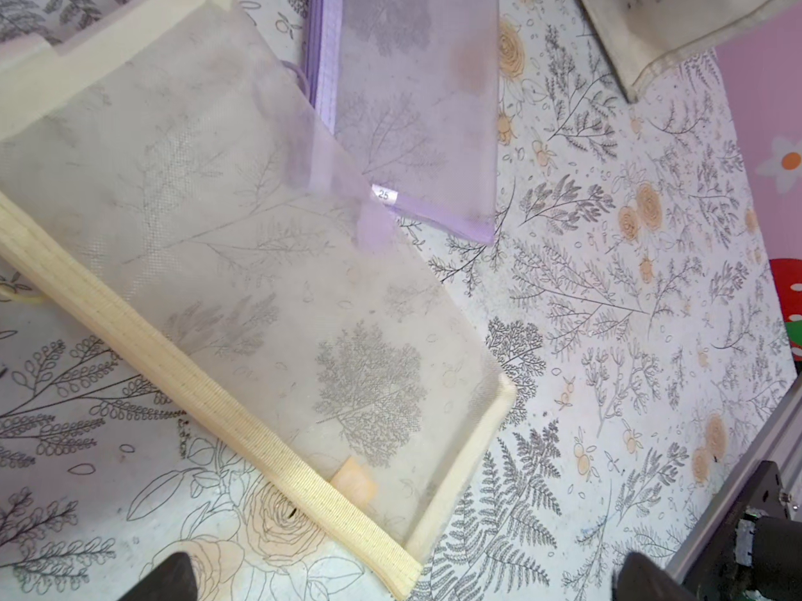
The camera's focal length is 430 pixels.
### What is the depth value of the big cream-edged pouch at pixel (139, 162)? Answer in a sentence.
From the look of it, the big cream-edged pouch at pixel (139, 162) is 159 millimeters from the camera.

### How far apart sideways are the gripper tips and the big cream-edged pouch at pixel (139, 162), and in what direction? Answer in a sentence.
To be in line with the big cream-edged pouch at pixel (139, 162), the fingertips should slide 101 millimeters to the left.

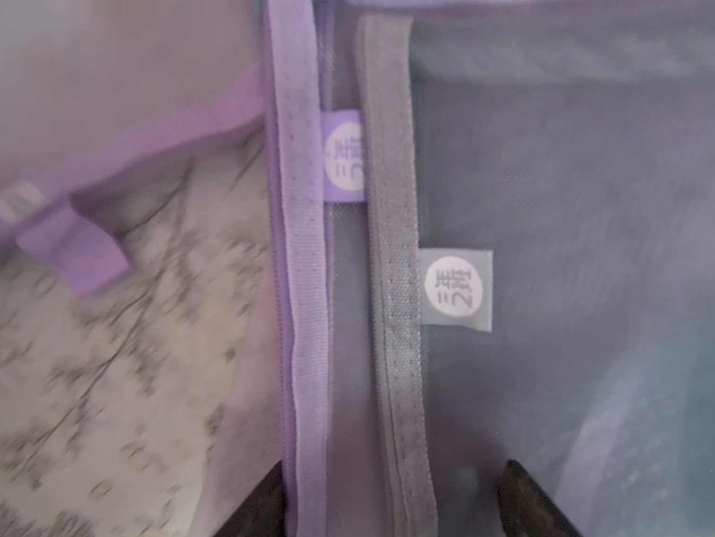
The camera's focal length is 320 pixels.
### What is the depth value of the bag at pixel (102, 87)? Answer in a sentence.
From the look of it, the bag at pixel (102, 87) is 85 millimeters from the camera.

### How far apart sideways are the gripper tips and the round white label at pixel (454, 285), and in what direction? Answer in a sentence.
To be in line with the round white label at pixel (454, 285), the fingertips should slide 14 millimeters to the right.

